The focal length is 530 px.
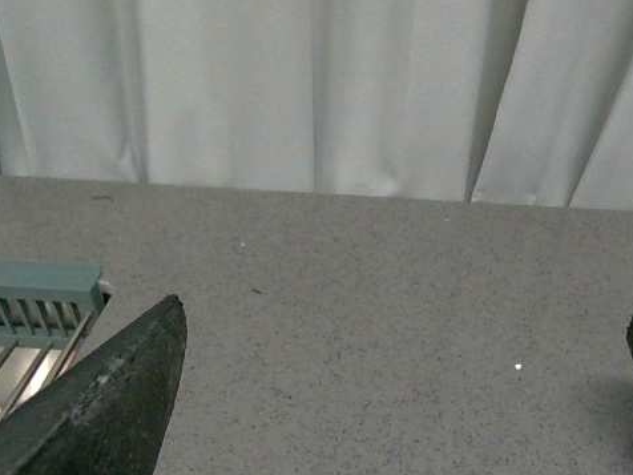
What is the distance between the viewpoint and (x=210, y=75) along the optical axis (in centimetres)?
60.4

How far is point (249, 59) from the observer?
1.912 feet

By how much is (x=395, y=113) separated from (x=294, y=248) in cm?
19.3

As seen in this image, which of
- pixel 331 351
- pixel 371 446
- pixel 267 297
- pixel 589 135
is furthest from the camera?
pixel 589 135

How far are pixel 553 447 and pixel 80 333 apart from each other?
1.347ft

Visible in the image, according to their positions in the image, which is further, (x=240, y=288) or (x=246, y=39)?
(x=246, y=39)

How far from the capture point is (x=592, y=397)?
1.373ft

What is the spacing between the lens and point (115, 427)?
7.8cm

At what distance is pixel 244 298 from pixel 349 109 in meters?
0.25

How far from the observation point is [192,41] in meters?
0.58

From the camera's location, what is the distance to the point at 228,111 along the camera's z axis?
62.7 cm

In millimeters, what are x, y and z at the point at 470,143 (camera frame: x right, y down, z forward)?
(180, -110, 606)

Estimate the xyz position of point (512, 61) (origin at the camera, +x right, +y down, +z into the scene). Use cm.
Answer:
(20.7, -18.5, 54.0)

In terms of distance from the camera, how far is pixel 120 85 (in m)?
0.64

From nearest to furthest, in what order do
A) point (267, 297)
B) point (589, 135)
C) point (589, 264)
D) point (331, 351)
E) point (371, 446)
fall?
point (371, 446) → point (331, 351) → point (267, 297) → point (589, 264) → point (589, 135)

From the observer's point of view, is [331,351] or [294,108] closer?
[331,351]

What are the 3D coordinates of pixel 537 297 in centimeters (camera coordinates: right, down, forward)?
(22.0, 5.9, 51.4)

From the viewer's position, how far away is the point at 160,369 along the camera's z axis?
9.0 centimetres

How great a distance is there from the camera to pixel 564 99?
57.3 cm

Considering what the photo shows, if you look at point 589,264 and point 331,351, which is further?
point 589,264

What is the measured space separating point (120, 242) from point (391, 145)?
1.059 feet

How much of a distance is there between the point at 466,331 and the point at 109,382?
437 millimetres

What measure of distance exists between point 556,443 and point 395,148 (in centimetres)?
36.3
